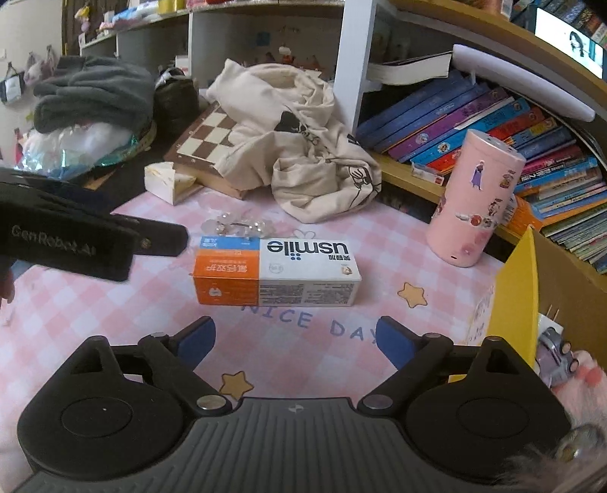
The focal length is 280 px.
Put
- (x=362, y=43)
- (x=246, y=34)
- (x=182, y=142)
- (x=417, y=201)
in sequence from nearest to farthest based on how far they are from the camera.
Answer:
(x=362, y=43)
(x=182, y=142)
(x=417, y=201)
(x=246, y=34)

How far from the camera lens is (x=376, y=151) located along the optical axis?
1.525 ft

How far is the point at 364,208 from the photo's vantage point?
40.0cm

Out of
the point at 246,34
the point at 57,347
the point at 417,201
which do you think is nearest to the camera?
the point at 57,347

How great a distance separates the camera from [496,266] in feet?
1.11

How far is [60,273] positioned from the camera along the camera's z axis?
9.90 inches

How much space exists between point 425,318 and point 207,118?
16.53 inches

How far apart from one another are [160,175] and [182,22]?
781 mm

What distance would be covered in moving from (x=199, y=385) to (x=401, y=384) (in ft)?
0.17

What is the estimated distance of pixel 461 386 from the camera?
0.183ft

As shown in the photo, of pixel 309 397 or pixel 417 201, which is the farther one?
pixel 417 201

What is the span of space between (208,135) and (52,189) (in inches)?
11.25

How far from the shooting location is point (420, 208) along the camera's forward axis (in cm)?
43.2

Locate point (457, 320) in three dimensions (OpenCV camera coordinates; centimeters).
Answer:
(17.7, 7.3, 26.2)

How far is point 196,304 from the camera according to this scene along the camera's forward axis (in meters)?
0.25

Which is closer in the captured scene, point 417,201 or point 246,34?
point 417,201

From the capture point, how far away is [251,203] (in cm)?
38.2

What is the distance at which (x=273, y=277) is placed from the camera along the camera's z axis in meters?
0.23

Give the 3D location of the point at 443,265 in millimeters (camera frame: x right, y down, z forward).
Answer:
(191, 17, 325)

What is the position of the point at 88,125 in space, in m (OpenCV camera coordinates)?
(-0.310, -0.193, 0.316)

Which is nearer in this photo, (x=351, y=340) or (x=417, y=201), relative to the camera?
(x=351, y=340)

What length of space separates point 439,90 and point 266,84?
0.883ft

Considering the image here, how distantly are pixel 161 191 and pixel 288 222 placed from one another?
7.33 inches
